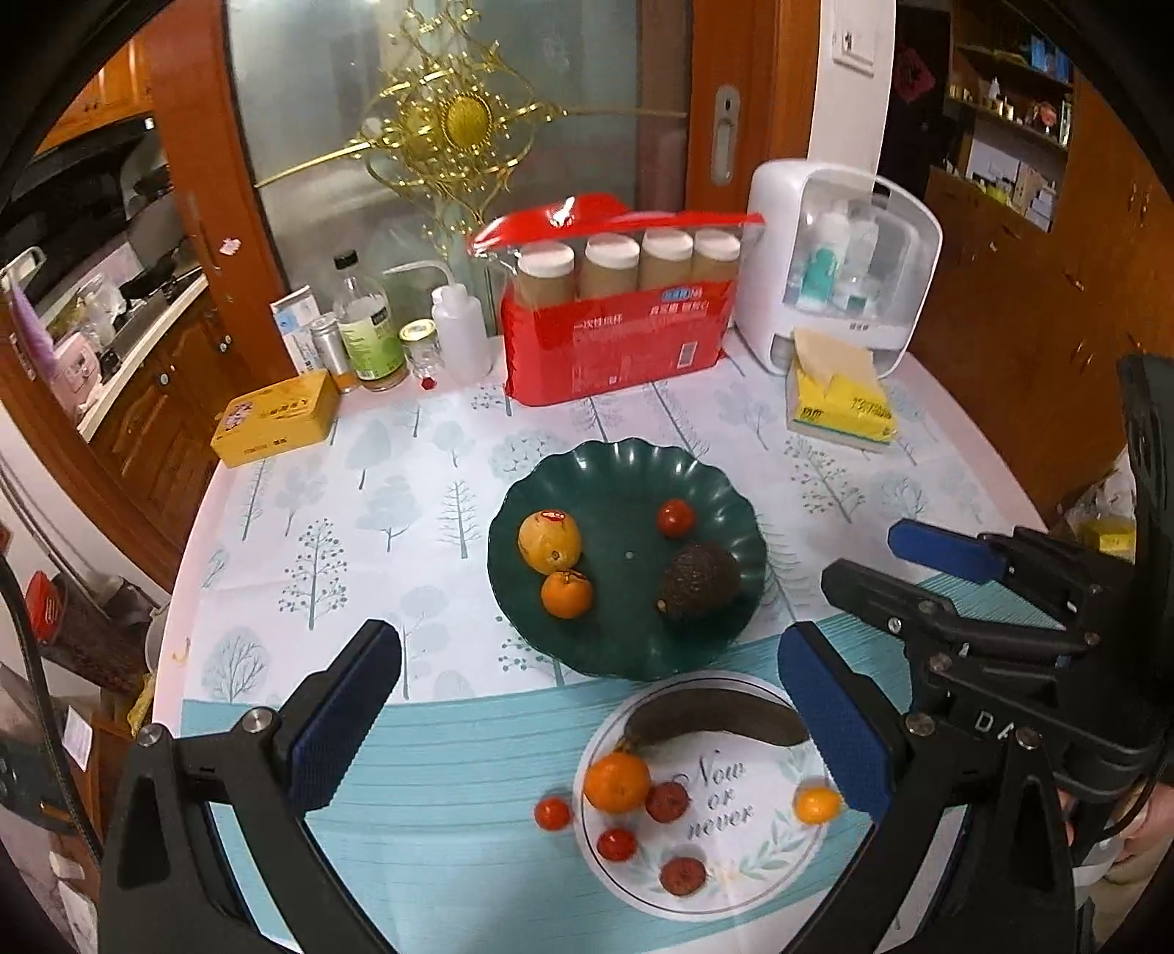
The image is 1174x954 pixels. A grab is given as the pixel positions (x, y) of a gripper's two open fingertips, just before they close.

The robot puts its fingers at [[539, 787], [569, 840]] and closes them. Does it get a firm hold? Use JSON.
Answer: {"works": true}

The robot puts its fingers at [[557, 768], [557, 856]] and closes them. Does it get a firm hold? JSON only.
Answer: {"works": true}

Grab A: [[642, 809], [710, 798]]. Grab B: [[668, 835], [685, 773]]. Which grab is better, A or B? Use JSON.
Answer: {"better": "B", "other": "finger_hits_object"}

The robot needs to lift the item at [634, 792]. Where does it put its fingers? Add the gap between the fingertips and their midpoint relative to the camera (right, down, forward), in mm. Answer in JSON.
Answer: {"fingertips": [[617, 823], [642, 753]], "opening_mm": 57, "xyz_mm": [32, 206, 272]}

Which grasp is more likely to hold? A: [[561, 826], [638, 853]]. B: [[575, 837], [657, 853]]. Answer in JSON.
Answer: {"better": "B", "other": "blocked"}

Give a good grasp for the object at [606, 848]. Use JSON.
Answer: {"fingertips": [[584, 856], [647, 831]]}

